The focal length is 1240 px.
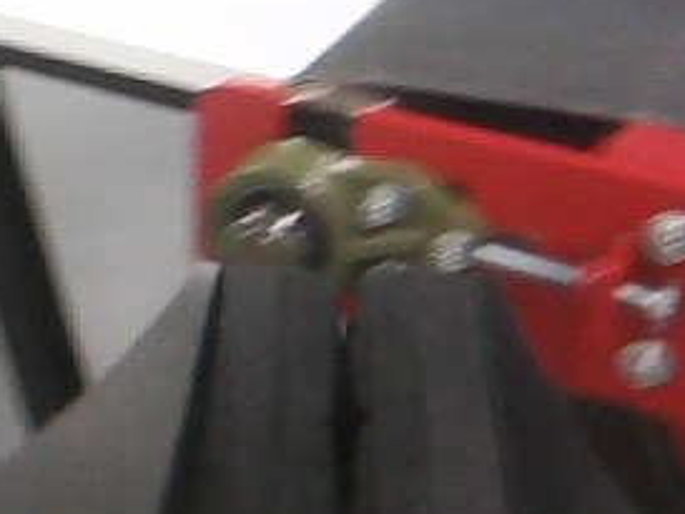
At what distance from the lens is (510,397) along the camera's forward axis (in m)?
0.104

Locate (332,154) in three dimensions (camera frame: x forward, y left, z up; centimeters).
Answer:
(50.7, 0.4, 4.2)

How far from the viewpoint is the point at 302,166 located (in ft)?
1.621

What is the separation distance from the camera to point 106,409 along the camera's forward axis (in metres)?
0.096

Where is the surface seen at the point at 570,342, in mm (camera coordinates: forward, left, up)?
(509, -91, -33)

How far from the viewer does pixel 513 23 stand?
1.958 ft

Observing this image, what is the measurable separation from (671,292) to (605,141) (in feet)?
0.214

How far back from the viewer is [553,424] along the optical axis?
0.102 meters

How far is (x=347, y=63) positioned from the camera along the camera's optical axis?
60.3 cm

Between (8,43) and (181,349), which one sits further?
(8,43)

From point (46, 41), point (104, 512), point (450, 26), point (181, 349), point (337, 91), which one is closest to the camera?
point (104, 512)

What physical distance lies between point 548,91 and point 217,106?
0.475ft

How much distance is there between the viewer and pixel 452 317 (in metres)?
0.113

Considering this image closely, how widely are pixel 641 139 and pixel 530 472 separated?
15.78 inches

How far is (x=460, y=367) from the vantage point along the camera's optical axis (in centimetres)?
10.6

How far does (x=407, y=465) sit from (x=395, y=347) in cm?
1.6

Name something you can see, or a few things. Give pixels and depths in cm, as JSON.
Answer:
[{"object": "olive-green knob", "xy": [334, 206], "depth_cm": 48.7}]
